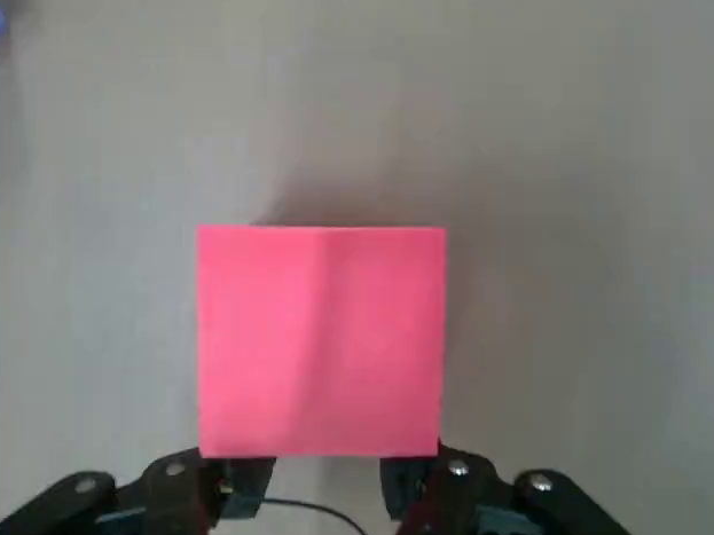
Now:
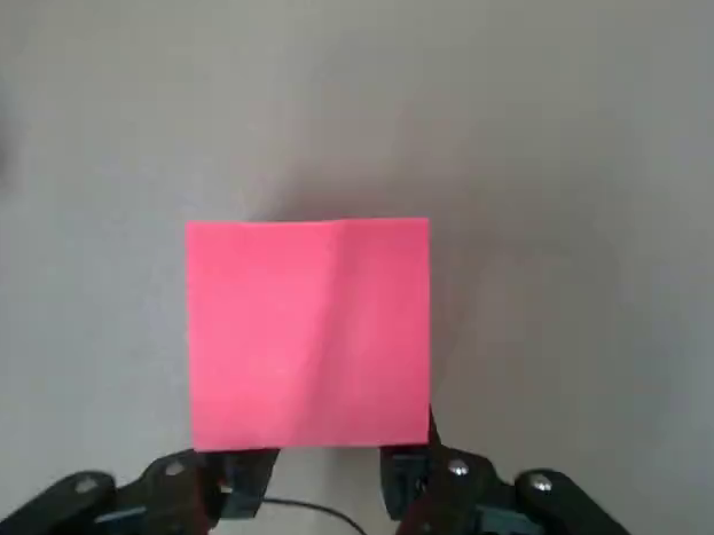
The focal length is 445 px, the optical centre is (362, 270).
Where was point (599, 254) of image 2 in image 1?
[655, 80]
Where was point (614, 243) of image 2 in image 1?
[671, 67]
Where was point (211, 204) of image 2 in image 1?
[251, 35]
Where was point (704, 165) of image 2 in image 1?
out of view
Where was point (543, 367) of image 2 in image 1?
[600, 201]
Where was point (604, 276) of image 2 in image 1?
[661, 103]
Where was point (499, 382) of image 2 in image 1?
[555, 217]
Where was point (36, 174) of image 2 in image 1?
[66, 7]
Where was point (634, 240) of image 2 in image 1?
[692, 63]
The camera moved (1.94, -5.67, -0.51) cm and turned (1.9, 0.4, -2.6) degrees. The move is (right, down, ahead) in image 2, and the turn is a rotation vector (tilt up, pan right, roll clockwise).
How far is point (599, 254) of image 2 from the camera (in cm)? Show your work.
Match in image 1: (655, 80)
Lens distortion: small
Without the rotation = (655, 80) rotated by (-1.9, -0.4, 2.6) degrees = (655, 111)
Disparity in y = 111 − 254 = -143 px
Pixels from centre = 111 − 270 = -159 px
Depth = (focal length × move down − pixels from centre × move ahead) ÷ disparity = (445 × (-5.67) − (-159) × (-0.51)) ÷ (-143) = (-2523.15 − 81.09) ÷ (-143) = -2604.24 ÷ (-143) = 18.2 cm
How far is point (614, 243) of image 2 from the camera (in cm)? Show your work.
Match in image 1: (671, 67)
Lens distortion: small
Without the rotation = (671, 67) rotated by (-1.9, -0.4, 2.6) degrees = (671, 99)
Disparity in y = 99 − 243 = -144 px
Pixels from centre = 99 − 270 = -171 px
Depth = (focal length × move down − pixels from centre × move ahead) ÷ disparity = (445 × (-5.67) − (-171) × (-0.51)) ÷ (-144) = (-2523.15 − 87.21) ÷ (-144) = -2610.36 ÷ (-144) = 18.1 cm
